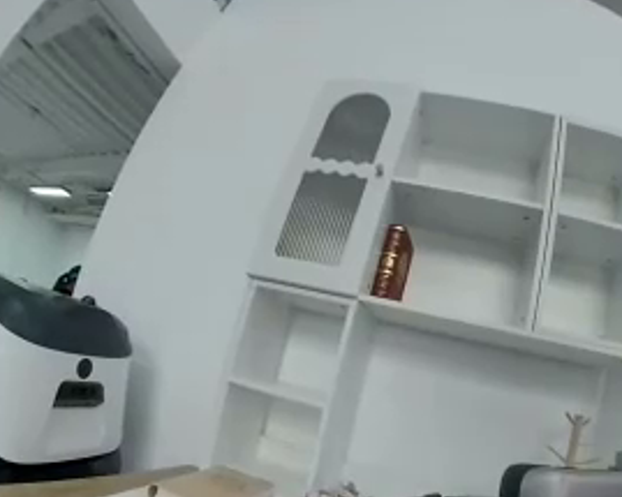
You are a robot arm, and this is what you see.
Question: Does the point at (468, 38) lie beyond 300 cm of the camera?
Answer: no

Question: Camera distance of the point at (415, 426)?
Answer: approx. 84.4 cm

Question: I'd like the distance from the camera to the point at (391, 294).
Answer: approx. 91.1 cm

